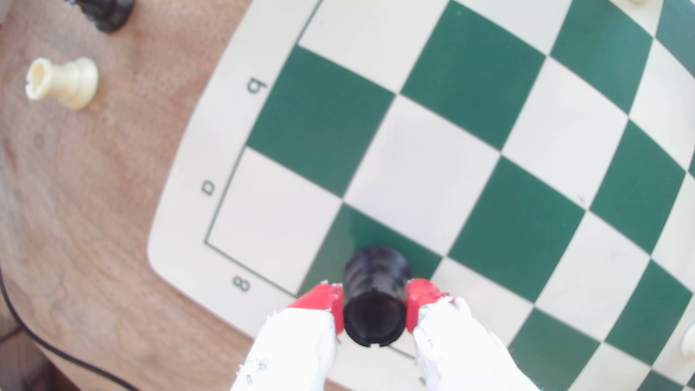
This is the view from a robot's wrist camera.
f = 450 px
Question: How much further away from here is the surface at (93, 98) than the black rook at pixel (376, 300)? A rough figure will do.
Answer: ~3 cm

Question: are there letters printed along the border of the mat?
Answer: yes, there are

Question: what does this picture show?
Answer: a gripper with red fingertips is holding a black chess piece over a green and white chessboard on a wooden table, with a couple of other pieces lying off the board.

